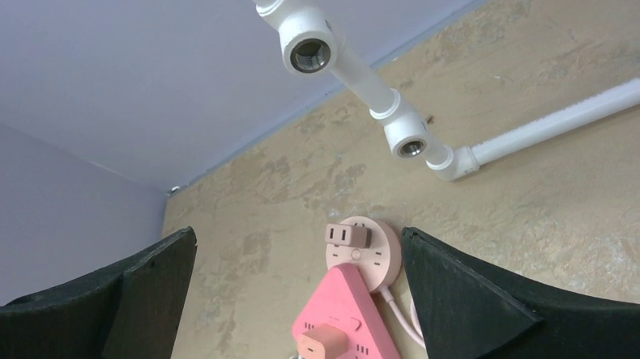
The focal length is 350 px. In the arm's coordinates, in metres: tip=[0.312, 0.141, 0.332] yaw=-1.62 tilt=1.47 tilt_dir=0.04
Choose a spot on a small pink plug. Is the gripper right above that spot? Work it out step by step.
Small pink plug: at (347, 235)
Going straight down, the gripper lands at: (512, 344)
Gap right in the picture ≈ -0.119 m
Gap up in the picture ≈ 0.122 m
Picture right, in the arm's axes = (cos(yaw), sin(yaw)) = (cos(-1.62), sin(-1.62)) = (-0.049, -0.999)
Picture up, in the arm's axes = (-sin(yaw), cos(yaw)) = (0.999, -0.049)
Move = gap right × picture right + gap up × picture up = -0.119 × (-0.049, -0.999) + 0.122 × (0.999, -0.049) = (0.128, 0.113) m
New position = tip + move = (0.312, 0.141) + (0.128, 0.113) = (0.440, 0.254) m
Length of the move = √(0.128² + 0.113²) = 0.171 m
Lined up (within 0.02 m)? 0.171 ≥ 0.02, so no
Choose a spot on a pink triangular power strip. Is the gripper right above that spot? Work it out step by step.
Pink triangular power strip: at (340, 306)
Going straight down, the gripper lands at: (512, 344)
Gap right in the picture ≈ -0.159 m
Gap up in the picture ≈ 0.054 m
Picture right, in the arm's axes = (cos(yaw), sin(yaw)) = (cos(-1.62), sin(-1.62)) = (-0.049, -0.999)
Picture up, in the arm's axes = (-sin(yaw), cos(yaw)) = (0.999, -0.049)
Move = gap right × picture right + gap up × picture up = -0.159 × (-0.049, -0.999) + 0.054 × (0.999, -0.049) = (0.062, 0.156) m
New position = tip + move = (0.312, 0.141) + (0.062, 0.156) = (0.374, 0.297) m
Length of the move = √(0.062² + 0.156²) = 0.168 m
Lined up (within 0.02 m)? 0.168 ≥ 0.02, so no
